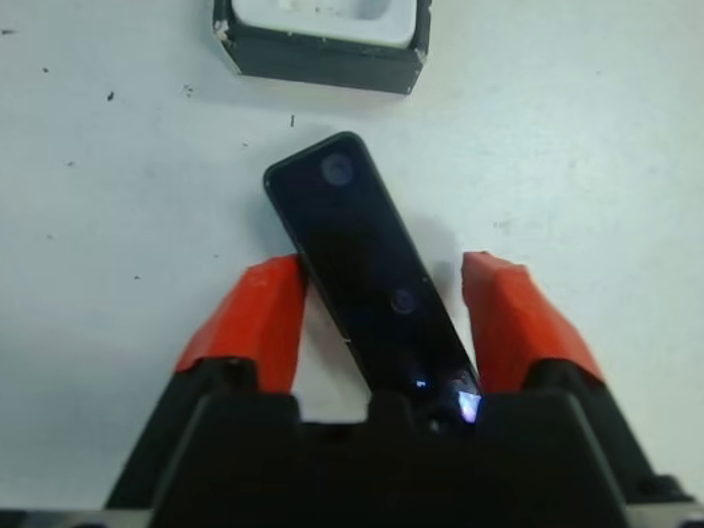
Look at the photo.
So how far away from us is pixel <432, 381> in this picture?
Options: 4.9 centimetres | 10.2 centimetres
10.2 centimetres
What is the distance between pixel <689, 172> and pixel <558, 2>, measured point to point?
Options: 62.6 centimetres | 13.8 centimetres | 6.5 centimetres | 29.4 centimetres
6.5 centimetres
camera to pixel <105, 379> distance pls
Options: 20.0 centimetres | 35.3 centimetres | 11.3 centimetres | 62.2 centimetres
11.3 centimetres
